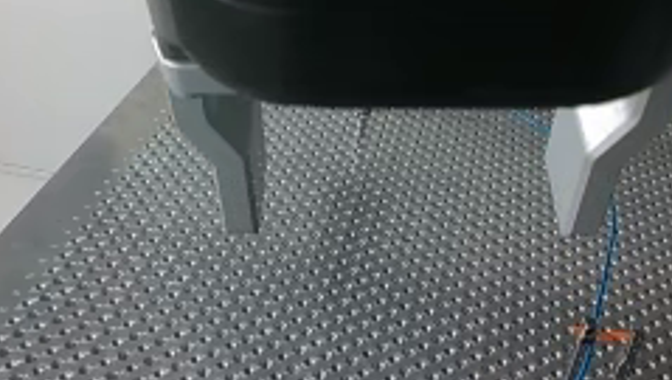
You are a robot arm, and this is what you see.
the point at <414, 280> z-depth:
714 mm
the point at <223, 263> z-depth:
712 mm
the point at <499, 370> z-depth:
638 mm
